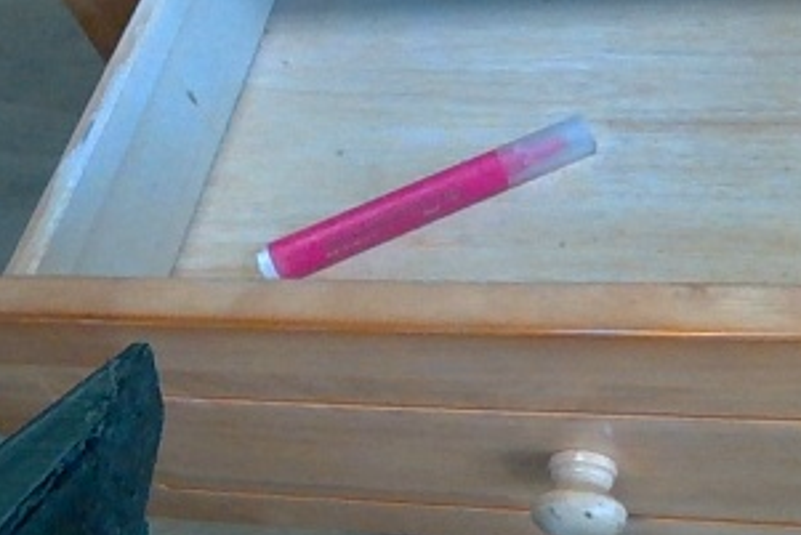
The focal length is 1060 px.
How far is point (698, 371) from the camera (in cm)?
23.7
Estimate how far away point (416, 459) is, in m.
0.294
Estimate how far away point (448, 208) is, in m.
0.391
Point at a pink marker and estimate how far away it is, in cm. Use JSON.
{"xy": [429, 198], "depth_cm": 39.1}
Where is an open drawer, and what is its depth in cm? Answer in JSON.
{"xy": [757, 312], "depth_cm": 22.6}
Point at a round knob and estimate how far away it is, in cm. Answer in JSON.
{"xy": [578, 491], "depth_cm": 27.4}
